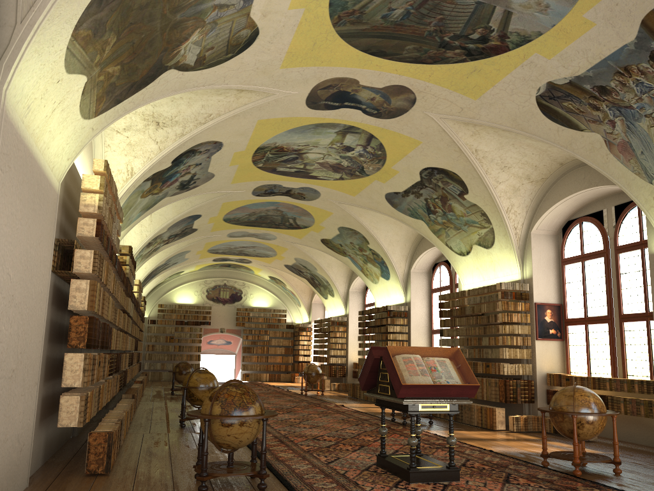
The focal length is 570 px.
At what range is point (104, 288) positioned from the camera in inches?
424

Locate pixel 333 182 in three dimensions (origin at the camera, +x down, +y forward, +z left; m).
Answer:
(-2.44, 18.62, -0.20)

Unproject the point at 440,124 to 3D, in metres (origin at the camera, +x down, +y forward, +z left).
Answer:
(-3.11, 13.31, -2.67)

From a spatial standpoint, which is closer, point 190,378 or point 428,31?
point 428,31

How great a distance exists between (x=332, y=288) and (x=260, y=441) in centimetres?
1949

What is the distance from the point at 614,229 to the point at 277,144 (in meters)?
8.81

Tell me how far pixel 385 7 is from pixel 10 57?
603 centimetres

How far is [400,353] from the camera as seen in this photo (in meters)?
8.58

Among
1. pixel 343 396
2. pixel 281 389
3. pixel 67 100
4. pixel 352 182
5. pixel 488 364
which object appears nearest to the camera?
pixel 67 100

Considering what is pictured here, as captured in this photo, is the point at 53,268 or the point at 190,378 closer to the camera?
the point at 53,268

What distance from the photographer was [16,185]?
5964 mm

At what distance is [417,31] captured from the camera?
10048 millimetres

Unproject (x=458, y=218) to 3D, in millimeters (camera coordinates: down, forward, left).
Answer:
(-1137, 17023, -3965)

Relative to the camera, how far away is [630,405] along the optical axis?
40.1ft

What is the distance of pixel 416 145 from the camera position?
14657 mm

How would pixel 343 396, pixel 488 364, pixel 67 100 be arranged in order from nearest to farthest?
pixel 67 100 < pixel 488 364 < pixel 343 396

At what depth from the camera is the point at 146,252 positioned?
22.3 metres

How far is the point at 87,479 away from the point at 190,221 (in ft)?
48.0

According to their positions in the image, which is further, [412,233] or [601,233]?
[412,233]

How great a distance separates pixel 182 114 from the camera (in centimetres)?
1202

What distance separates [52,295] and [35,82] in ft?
13.0

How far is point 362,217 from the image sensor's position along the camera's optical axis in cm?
2131

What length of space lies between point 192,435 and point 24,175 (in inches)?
314
